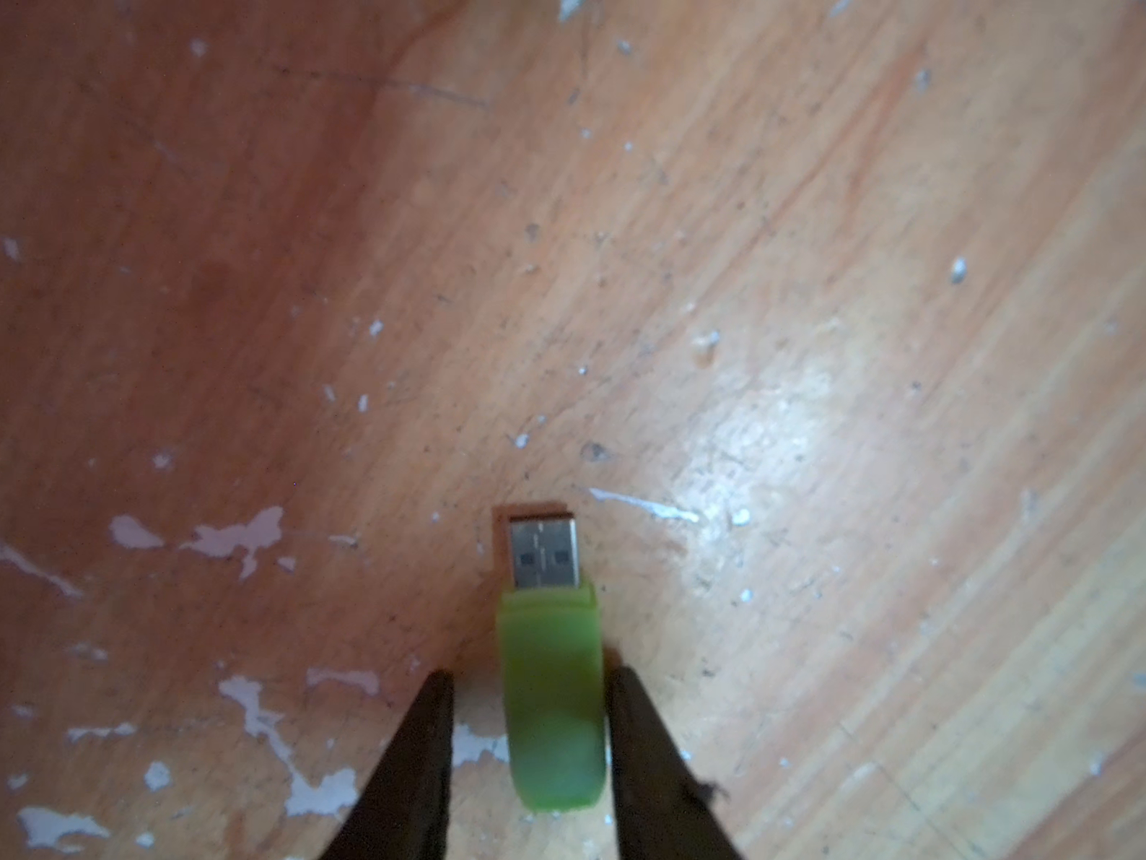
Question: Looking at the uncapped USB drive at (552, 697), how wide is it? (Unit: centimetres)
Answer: 2 cm.

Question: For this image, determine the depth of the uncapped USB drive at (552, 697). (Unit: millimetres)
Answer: 85 mm.

